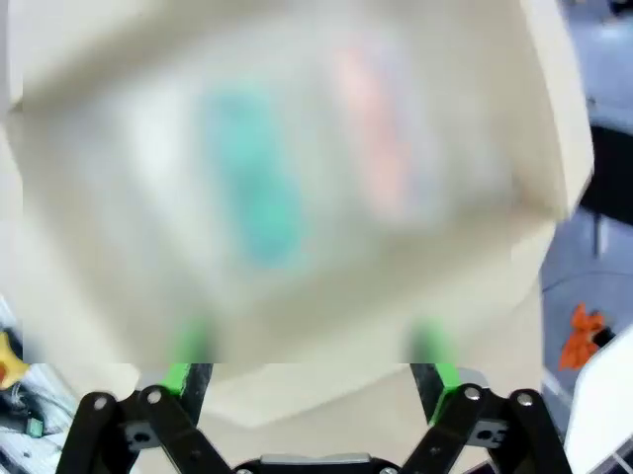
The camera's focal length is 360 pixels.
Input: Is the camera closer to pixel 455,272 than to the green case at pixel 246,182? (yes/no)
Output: Yes
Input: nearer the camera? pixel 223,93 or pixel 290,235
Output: Pixel 223,93
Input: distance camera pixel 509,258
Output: ~10.2 inches
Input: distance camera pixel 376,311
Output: ~10.2 inches
